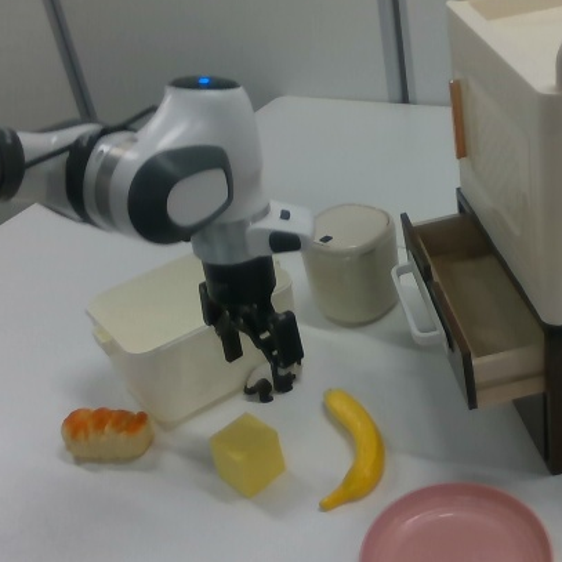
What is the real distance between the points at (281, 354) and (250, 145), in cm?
22.5
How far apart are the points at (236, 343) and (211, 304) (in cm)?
5.9
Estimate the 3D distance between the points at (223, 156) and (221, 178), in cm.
2.2
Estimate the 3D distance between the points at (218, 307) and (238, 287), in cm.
12.8
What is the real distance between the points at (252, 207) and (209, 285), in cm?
10.8
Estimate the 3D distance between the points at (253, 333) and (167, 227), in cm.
20.0
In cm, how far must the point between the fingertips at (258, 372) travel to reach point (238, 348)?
4.5
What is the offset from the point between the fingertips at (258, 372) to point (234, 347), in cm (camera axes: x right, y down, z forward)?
-3.2, -2.8, 1.9
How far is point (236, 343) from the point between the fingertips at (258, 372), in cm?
4.8
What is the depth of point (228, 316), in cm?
92.8
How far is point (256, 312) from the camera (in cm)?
89.8
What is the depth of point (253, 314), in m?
0.90
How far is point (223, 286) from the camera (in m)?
0.88
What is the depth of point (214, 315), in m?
0.99
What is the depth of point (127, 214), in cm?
73.5
